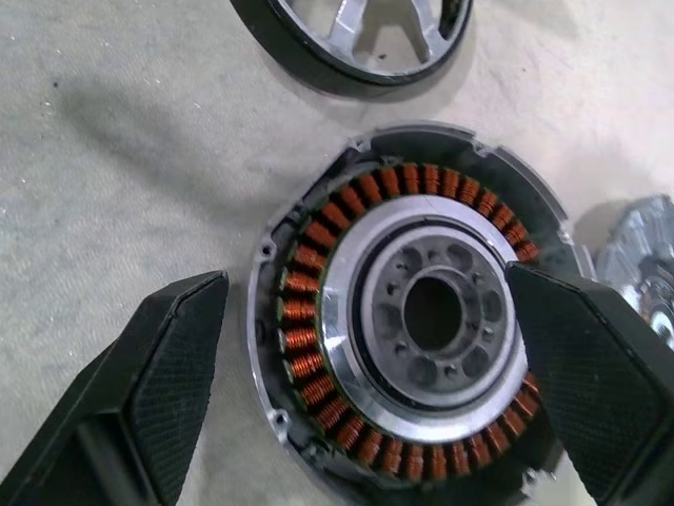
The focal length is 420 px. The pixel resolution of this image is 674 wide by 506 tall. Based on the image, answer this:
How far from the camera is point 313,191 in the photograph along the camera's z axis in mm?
106

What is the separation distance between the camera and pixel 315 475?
93 millimetres

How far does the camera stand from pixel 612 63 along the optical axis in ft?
0.667

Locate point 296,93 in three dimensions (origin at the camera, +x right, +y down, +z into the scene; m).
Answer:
(-0.011, -0.047, 0.121)

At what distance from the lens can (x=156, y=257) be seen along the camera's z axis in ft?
0.327

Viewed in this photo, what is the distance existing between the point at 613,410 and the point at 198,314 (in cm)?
7.3

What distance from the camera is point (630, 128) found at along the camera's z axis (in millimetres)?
199

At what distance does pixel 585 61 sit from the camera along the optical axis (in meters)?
0.194

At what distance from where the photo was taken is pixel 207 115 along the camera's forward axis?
11.0 centimetres

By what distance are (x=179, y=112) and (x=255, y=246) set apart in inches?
1.58

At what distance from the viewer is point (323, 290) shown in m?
0.099

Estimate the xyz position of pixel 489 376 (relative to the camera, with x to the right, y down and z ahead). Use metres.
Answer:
(0.040, 0.032, 0.106)

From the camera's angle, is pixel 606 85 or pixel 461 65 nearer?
pixel 461 65

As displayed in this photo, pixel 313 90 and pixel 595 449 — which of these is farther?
pixel 313 90

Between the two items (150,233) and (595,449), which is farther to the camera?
(150,233)

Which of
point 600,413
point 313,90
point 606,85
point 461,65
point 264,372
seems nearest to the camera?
point 600,413

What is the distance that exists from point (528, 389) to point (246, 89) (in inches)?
4.40

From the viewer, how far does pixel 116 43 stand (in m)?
0.105

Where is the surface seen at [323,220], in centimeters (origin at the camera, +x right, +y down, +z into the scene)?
(-0.2, -0.8, 10.6)

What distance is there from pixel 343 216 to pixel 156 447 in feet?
0.214

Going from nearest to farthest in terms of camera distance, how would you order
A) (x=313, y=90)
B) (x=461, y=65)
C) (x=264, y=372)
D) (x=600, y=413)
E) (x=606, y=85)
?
(x=600, y=413) → (x=264, y=372) → (x=313, y=90) → (x=461, y=65) → (x=606, y=85)

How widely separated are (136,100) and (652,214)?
0.607 feet

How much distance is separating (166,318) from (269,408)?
0.033 m
